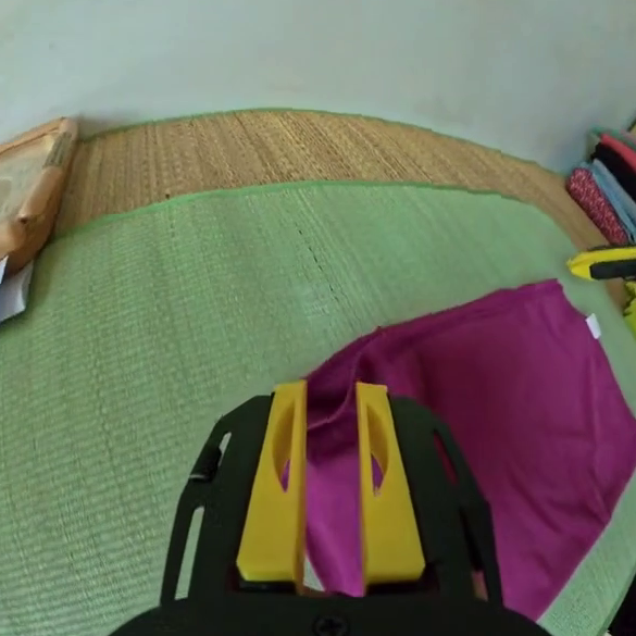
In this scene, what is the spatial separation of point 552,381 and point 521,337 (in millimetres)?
73

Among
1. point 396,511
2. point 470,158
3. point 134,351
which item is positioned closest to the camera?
point 396,511

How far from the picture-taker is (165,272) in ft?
0.998

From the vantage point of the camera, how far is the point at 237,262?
32.8 centimetres

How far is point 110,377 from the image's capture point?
0.231m

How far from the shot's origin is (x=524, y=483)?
0.240 metres

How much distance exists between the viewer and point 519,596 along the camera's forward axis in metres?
0.170

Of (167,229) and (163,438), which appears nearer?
(163,438)

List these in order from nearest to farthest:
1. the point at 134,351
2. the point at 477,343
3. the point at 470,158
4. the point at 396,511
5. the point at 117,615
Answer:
the point at 396,511, the point at 117,615, the point at 134,351, the point at 477,343, the point at 470,158

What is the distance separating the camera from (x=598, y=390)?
0.335m

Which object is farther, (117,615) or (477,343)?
(477,343)

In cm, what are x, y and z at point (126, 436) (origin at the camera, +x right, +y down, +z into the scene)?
(-15.7, 8.6, 20.6)

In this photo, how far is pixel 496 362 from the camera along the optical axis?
32.0 cm

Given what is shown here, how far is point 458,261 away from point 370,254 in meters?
0.146

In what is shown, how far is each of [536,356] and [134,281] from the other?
488 millimetres

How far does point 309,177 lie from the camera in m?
0.455

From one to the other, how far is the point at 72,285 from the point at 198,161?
264 millimetres

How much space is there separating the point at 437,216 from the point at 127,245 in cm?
44.7

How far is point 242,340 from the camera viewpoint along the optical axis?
0.276 metres

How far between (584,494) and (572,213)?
1017 millimetres

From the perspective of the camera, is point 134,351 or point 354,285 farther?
point 354,285

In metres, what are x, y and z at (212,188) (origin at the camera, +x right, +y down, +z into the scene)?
(-0.141, -0.182, 0.397)

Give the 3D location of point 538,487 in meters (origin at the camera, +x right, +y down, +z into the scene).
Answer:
(0.240, 0.167, 0.238)
